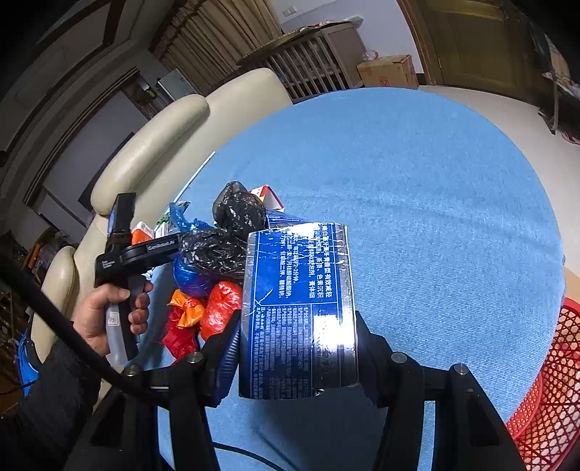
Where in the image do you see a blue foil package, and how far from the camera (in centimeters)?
(297, 308), 10.0 centimeters

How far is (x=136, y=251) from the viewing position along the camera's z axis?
0.209m

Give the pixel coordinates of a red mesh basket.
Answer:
(551, 380)

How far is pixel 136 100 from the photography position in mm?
2716

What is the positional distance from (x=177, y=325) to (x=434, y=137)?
0.435 metres

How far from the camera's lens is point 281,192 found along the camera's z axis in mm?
336

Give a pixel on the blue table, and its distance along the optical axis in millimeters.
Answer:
(435, 217), 191 millimeters

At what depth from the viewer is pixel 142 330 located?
219 mm

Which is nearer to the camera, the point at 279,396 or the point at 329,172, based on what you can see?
the point at 279,396

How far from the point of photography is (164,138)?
538 millimetres

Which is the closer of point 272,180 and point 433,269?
point 433,269

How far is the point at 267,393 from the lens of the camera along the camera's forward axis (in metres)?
0.084

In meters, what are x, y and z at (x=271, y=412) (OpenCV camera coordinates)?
(-0.019, 0.142, 0.166)

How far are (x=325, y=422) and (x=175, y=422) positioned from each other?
0.479ft

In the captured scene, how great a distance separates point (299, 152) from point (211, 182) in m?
0.260

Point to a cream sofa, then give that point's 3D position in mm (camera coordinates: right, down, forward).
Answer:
(163, 145), at (-404, -343, 549)

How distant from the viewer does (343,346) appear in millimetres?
91

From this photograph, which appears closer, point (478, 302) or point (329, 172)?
point (478, 302)

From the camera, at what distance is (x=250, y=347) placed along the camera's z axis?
0.094 m

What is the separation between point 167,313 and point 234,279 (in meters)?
0.189

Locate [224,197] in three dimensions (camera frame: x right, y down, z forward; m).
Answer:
(-0.074, -0.063, 0.229)
